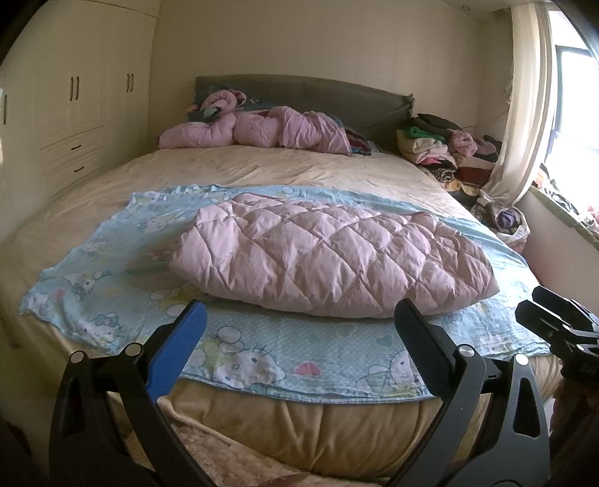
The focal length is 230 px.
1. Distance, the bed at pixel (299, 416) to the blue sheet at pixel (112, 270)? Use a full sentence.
The distance of the bed at pixel (299, 416) from the blue sheet at pixel (112, 270) is about 16 inches.
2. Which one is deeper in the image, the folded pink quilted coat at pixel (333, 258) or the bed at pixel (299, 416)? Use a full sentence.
Ranking the bed at pixel (299, 416) and the folded pink quilted coat at pixel (333, 258) by depth, the farther comes out as the folded pink quilted coat.
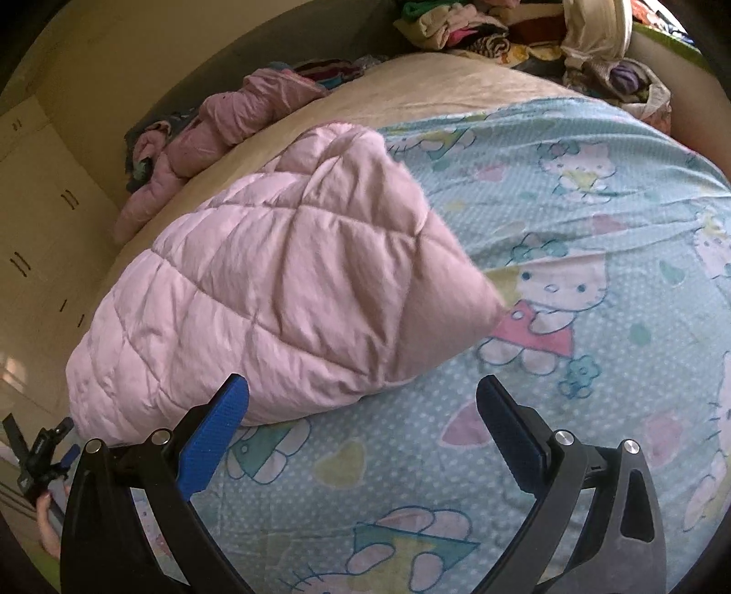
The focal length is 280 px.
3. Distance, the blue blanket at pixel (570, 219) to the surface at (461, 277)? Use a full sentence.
The distance of the blue blanket at pixel (570, 219) from the surface at (461, 277) is about 5 inches.
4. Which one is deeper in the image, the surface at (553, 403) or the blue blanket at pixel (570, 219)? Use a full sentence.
Ranking the blue blanket at pixel (570, 219) and the surface at (553, 403) by depth, the farther comes out as the blue blanket at pixel (570, 219).
